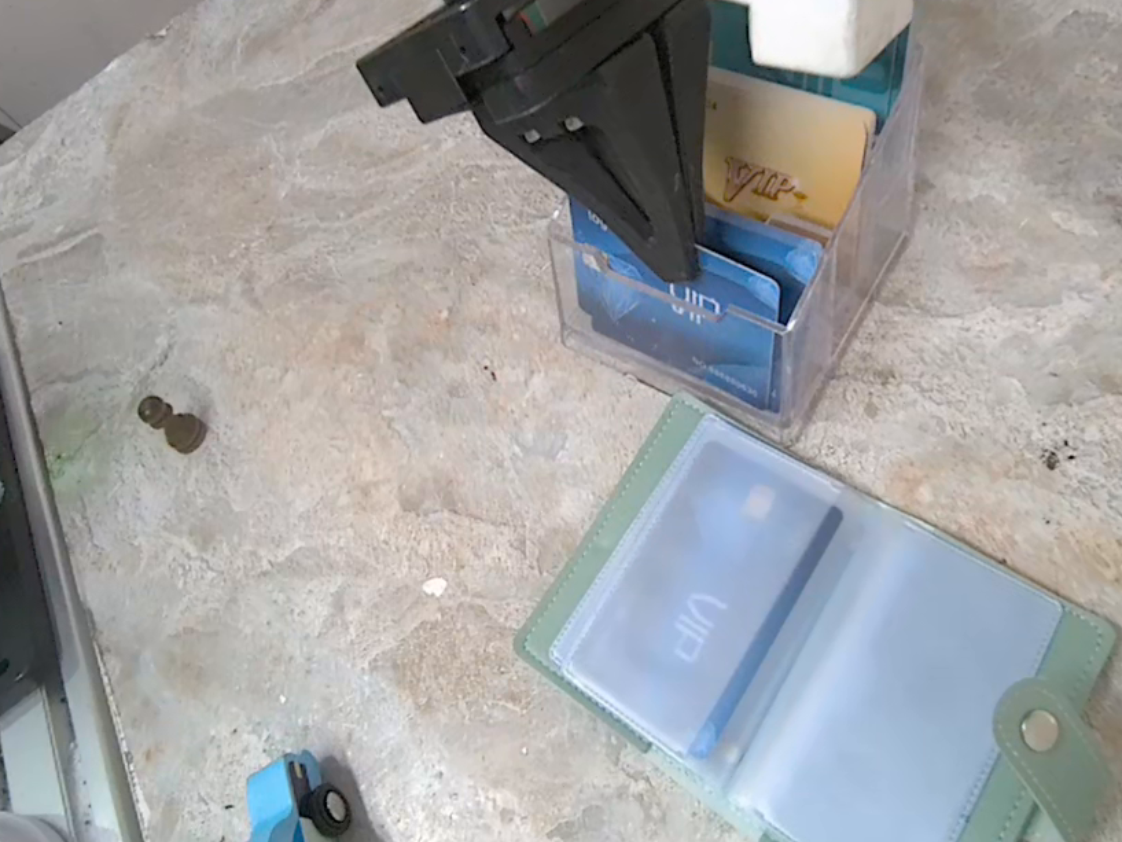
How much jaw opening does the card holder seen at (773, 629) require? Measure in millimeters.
101 millimeters
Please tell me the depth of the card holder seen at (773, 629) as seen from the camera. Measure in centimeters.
28.6 centimeters
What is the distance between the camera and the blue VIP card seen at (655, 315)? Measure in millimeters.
327 millimeters
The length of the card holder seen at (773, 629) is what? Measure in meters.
0.169 meters
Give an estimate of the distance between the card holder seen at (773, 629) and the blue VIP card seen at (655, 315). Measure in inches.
4.3 inches
